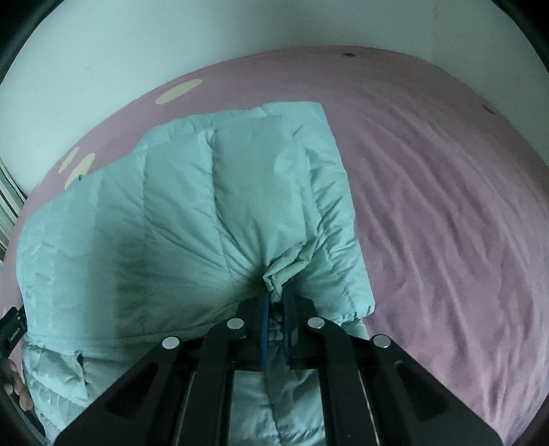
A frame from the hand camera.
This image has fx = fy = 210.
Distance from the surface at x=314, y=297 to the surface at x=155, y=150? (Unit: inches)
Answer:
7.0 in
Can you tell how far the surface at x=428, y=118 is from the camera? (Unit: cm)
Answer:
18.4 cm
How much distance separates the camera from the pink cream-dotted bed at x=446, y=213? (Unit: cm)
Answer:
12.2 cm
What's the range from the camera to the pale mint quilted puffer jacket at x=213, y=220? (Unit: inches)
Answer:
4.9 in
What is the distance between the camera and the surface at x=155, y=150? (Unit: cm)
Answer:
16.0 cm
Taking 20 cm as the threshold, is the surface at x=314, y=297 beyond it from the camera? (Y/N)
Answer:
N
